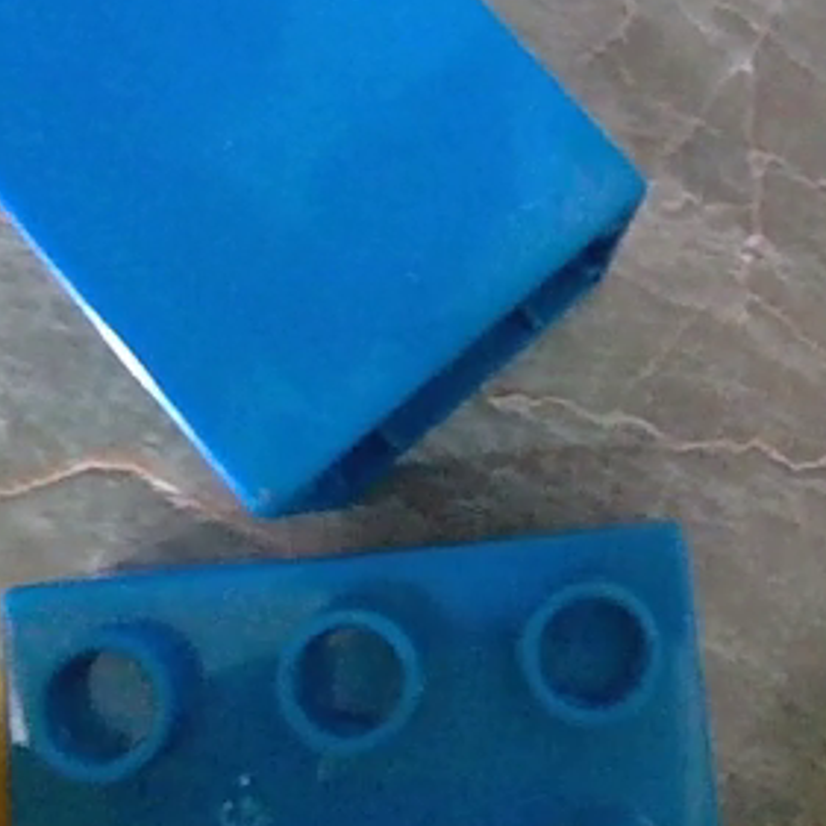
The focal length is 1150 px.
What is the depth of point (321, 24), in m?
0.078
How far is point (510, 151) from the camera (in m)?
0.076
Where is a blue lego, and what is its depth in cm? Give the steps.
Pixel: (395, 777)
Edges: (13, 825), (706, 757)
Size in pixels = √((706 − 13)² + (825 − 757)²) = 696 px
Physical size ≈ 4.4 cm
Distance from the camera = focal length × physical size / size in pixels = 1150 × 4.4 / 696 = 7.3 cm
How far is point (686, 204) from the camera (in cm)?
10.5
